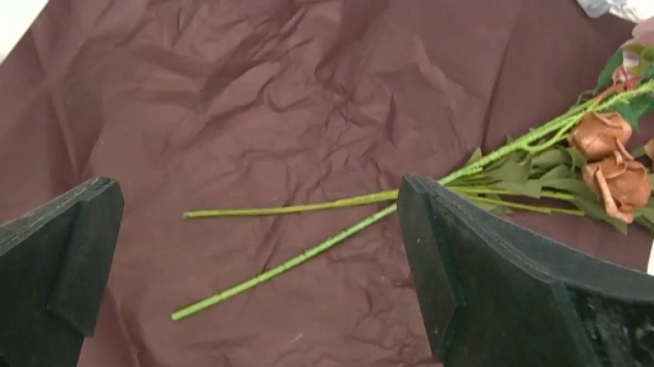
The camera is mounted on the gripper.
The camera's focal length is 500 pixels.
Input: Robot self-check: advance 40 cm in gripper direction; still short of the maroon sheet at 257,42? (Y/N)
Output: N.
Input: Side of the maroon sheet at 257,42 with respect to the end effector: left or right?
Output: Left.
Input: What advance is still needed to bring the fingertips level with the brown rose at 597,136? Give it in centimetres.
Output: 15.0 cm.
Input: Tell me the sideways distance I'd have to cover to line up with the brown rose at 597,136. Give it in centimetres.
Output: Right by 24.5 cm.
